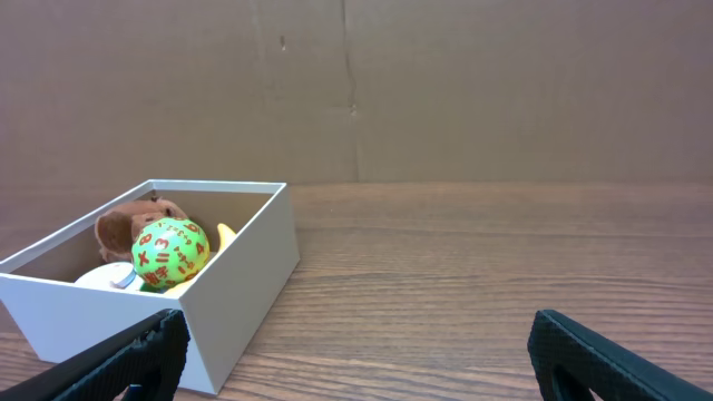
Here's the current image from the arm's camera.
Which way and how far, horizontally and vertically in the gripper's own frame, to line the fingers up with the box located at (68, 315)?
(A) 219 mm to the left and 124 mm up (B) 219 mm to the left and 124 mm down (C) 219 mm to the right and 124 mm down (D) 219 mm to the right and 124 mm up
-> B
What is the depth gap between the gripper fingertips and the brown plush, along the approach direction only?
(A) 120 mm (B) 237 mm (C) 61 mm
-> B
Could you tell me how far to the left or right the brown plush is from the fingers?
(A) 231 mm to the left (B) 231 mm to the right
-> A
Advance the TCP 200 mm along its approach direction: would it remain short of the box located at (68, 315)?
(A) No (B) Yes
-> A
